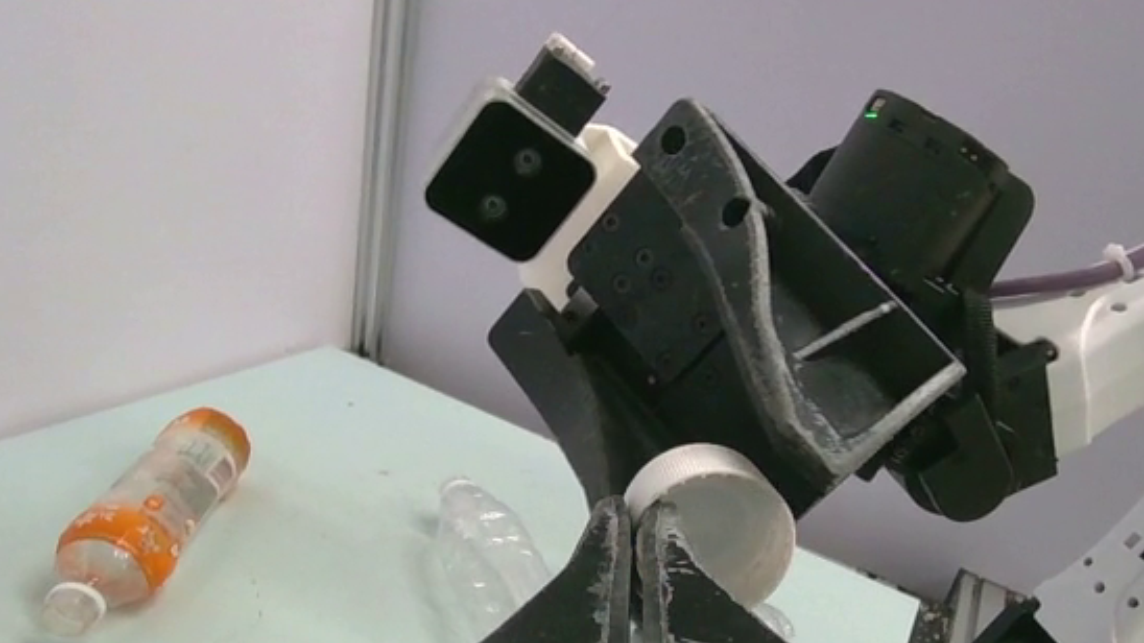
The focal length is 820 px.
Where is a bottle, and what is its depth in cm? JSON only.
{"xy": [122, 550], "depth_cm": 49.4}
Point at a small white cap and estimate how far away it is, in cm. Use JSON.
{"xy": [74, 606], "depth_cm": 46.9}
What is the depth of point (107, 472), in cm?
63.9
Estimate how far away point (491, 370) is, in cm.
94.3
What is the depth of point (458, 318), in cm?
93.7
